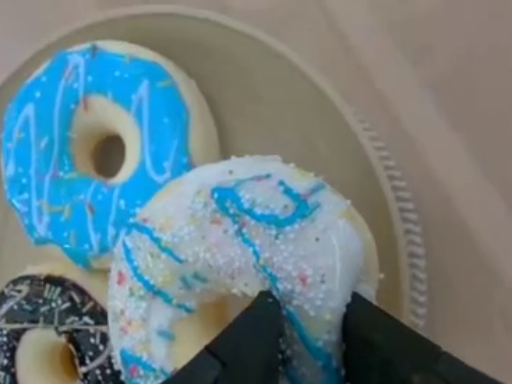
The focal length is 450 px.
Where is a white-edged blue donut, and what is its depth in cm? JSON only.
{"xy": [110, 97], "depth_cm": 15.7}
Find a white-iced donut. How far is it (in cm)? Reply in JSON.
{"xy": [246, 229], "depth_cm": 11.1}
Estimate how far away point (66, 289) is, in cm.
16.5
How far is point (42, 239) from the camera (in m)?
0.163
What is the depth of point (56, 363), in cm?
17.0
